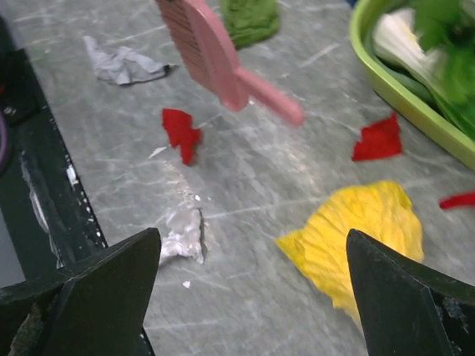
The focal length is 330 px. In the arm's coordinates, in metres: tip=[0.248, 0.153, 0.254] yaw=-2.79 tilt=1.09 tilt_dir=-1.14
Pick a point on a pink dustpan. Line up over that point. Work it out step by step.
Pink dustpan: pixel (202, 41)
Spot straight below the gripper: (287, 254)
Offset right in the image ≈ -0.064 m
Offset up in the image ≈ 0.180 m
Image right, in the arm's axes = (cos(yaw), sin(yaw)) = (cos(-2.79), sin(-2.79)) = (-0.939, -0.344)
Image up, in the arm's axes = (-sin(yaw), cos(yaw)) = (0.344, -0.939)
Move = offset right × image right + offset up × image up = -0.064 × (-0.939, -0.344) + 0.180 × (0.344, -0.939) = (0.122, -0.147) m
New position = tip + move = (0.248, 0.153) + (0.122, -0.147) = (0.370, 0.006) m
Length of the move = √(0.122² + (-0.147)²) = 0.191 m
Lined up to begin with (within 0.02 m)? 0.191 ≥ 0.02, so no
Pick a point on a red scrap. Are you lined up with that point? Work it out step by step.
Red scrap: pixel (184, 137)
Spot straight below the gripper: (287, 254)
Offset right in the image ≈ -0.137 m
Offset up in the image ≈ 0.154 m
Image right, in the arm's axes = (cos(yaw), sin(yaw)) = (cos(-2.79), sin(-2.79)) = (-0.939, -0.344)
Image up, in the arm's axes = (-sin(yaw), cos(yaw)) = (0.344, -0.939)
Move = offset right × image right + offset up × image up = -0.137 × (-0.939, -0.344) + 0.154 × (0.344, -0.939) = (0.182, -0.097) m
New position = tip + move = (0.248, 0.153) + (0.182, -0.097) = (0.430, 0.056) m
Length of the move = √(0.182² + (-0.097)²) = 0.206 m
Lined up (within 0.02 m)? 0.206 ≥ 0.02, so no
